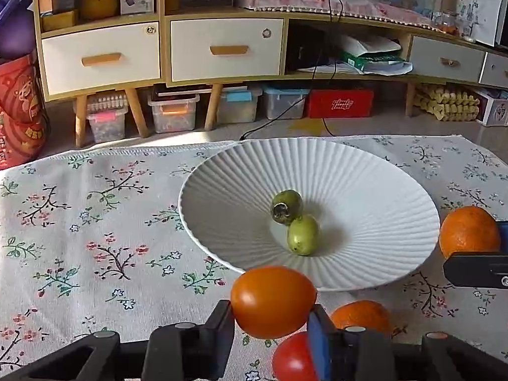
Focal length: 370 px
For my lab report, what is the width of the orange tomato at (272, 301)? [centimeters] My estimate is 3.3 cm.
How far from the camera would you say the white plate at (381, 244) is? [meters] The camera is 0.283 m from the white plate at (381, 244).
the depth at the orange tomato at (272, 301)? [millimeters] Somewhere near 139 mm.
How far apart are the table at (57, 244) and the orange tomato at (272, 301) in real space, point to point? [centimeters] Looks like 23.0 cm.
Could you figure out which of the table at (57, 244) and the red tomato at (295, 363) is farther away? It's the table.
